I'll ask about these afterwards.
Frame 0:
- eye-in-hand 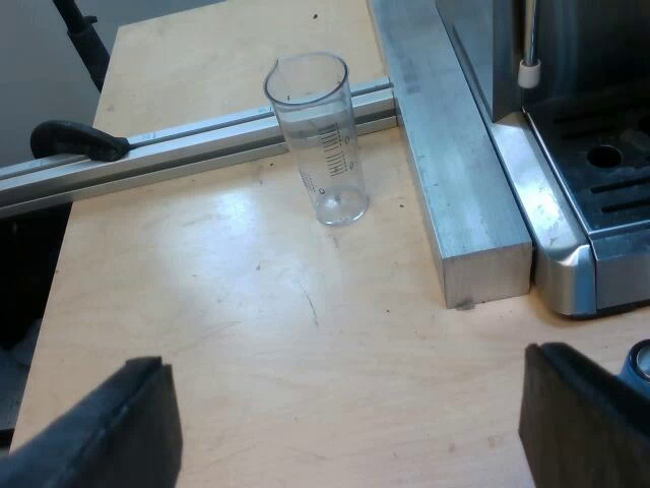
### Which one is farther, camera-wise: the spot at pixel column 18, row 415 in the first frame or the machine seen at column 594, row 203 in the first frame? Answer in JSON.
{"value": "spot at pixel column 18, row 415 in the first frame"}

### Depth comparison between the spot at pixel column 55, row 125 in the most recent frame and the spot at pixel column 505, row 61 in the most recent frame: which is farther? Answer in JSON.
{"value": "spot at pixel column 55, row 125 in the most recent frame"}

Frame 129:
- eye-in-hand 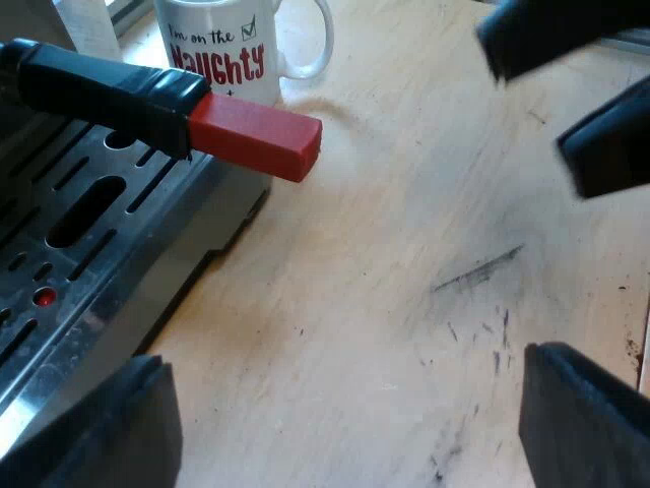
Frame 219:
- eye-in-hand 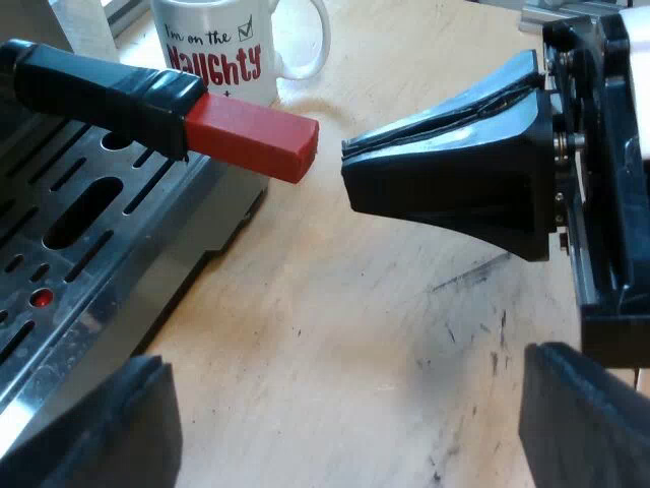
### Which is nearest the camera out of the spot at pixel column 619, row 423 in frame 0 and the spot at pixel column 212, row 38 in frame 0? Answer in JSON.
{"value": "spot at pixel column 619, row 423 in frame 0"}

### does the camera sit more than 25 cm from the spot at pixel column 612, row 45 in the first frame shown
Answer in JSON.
{"value": true}

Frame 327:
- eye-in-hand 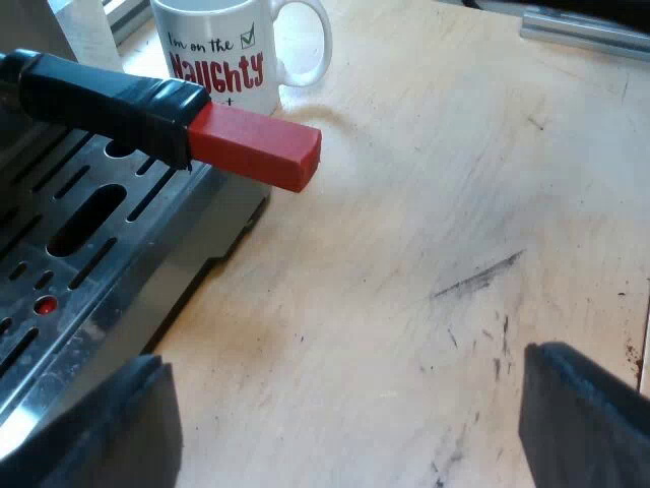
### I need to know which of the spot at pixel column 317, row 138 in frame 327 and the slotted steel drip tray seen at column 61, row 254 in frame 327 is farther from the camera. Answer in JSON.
{"value": "slotted steel drip tray seen at column 61, row 254 in frame 327"}

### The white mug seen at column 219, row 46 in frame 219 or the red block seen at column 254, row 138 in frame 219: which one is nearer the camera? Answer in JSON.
{"value": "red block"}

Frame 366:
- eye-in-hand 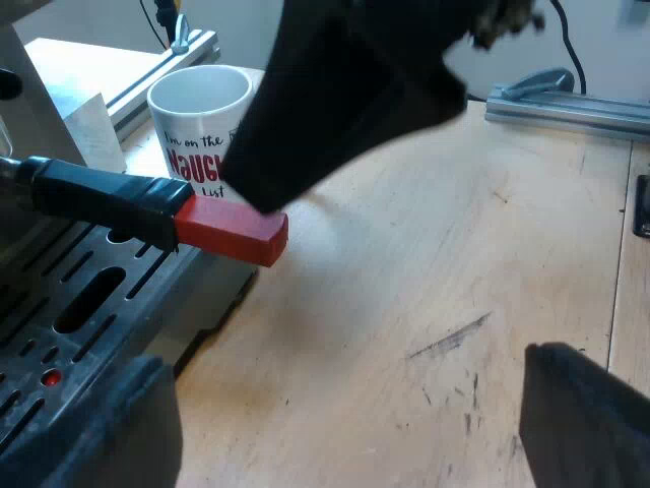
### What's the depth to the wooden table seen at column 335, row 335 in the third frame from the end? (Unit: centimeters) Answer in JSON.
{"value_cm": 34.5}

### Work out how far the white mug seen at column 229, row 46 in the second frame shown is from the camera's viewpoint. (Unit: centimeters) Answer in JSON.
{"value_cm": 41.9}

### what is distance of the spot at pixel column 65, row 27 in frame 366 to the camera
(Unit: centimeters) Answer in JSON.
{"value_cm": 128.7}

